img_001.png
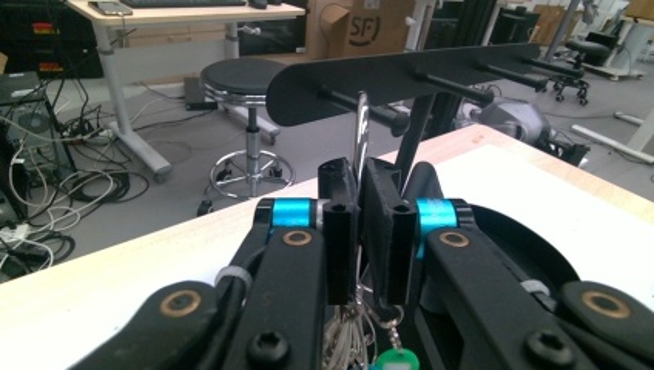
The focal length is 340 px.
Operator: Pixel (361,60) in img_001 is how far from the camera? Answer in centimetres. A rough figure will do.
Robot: 14
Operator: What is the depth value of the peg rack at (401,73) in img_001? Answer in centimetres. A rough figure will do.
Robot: 17
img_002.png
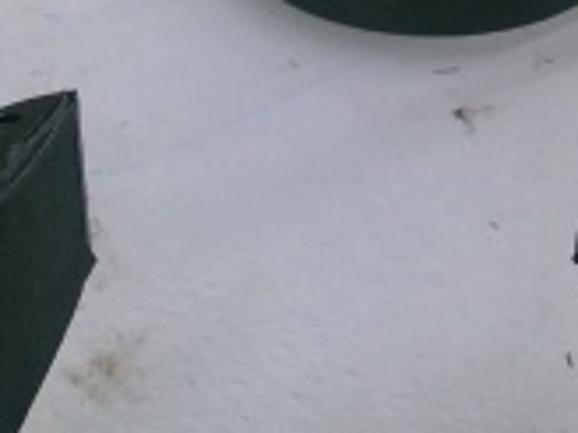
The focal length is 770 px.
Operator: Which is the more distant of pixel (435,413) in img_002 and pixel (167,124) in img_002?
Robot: pixel (167,124) in img_002
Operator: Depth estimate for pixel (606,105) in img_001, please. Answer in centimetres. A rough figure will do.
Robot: 290
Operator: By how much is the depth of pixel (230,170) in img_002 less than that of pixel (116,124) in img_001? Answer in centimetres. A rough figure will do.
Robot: 134
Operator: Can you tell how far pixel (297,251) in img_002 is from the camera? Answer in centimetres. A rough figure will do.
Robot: 20
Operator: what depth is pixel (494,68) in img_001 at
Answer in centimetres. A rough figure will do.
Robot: 21
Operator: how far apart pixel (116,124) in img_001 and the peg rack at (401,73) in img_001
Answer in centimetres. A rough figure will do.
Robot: 174
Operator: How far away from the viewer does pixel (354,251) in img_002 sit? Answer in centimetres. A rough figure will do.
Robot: 20
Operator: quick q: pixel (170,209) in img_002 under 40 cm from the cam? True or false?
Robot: True.
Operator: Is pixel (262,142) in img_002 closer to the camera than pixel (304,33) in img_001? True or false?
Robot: True.
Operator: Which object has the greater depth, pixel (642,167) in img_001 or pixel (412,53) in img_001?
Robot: pixel (642,167) in img_001
